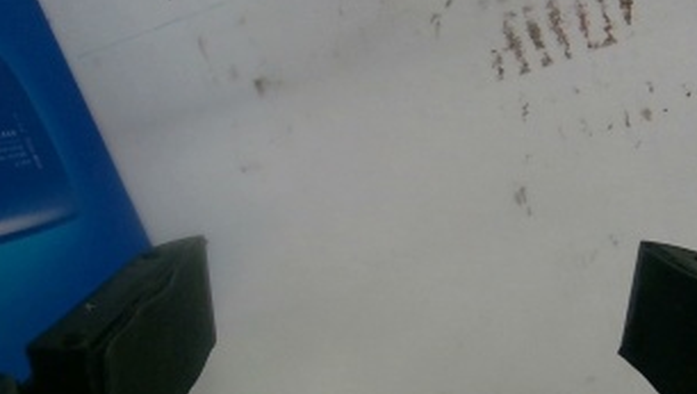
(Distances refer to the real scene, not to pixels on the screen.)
The straight-line distance between pixel (x=169, y=153) and pixel (x=509, y=76) is 17.4 centimeters.
The camera depth at pixel (x=238, y=313) is 27.4 centimeters.
The estimated depth of pixel (x=629, y=210) from the camera is 26.0 centimeters.
Compared with pixel (x=23, y=140), pixel (x=477, y=317) is farther from the lens by 8.1 centimeters.
The distance between the camera and pixel (x=550, y=130) comes out to 25.1 centimeters.
From where the picture was taken, pixel (x=169, y=153) is about 25.5 centimeters away.
From the look of it, pixel (x=509, y=76) is 24.6 centimeters from the camera.
As the crow flies, pixel (x=238, y=313) to pixel (x=23, y=140) is 13.3 centimeters.
